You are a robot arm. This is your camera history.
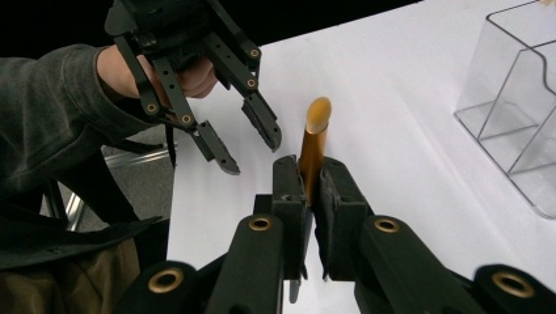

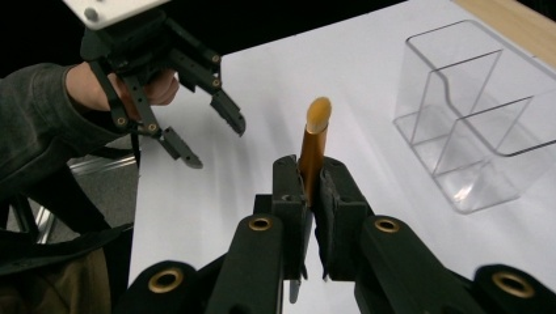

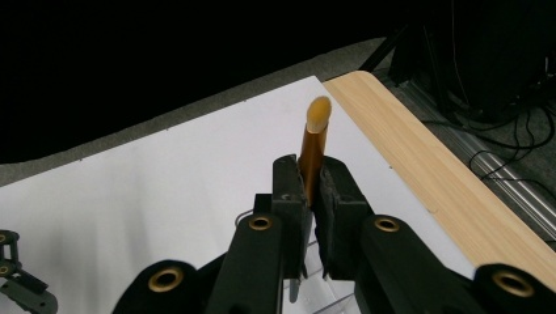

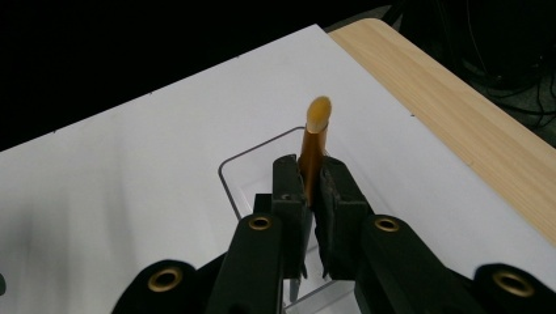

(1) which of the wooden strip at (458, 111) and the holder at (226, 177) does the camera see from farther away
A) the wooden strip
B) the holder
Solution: A)
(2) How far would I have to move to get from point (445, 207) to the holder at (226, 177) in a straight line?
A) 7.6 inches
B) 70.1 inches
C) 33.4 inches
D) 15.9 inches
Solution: A)
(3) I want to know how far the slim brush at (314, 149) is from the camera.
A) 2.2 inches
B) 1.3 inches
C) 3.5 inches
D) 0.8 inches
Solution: C)
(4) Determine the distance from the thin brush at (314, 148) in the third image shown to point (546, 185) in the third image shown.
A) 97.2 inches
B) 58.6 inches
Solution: B)
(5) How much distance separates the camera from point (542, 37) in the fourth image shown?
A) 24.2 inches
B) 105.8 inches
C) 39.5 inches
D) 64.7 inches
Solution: C)
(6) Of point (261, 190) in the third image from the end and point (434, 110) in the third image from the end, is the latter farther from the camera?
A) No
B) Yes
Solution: A)
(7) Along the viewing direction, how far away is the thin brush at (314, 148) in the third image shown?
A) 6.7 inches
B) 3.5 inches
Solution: B)
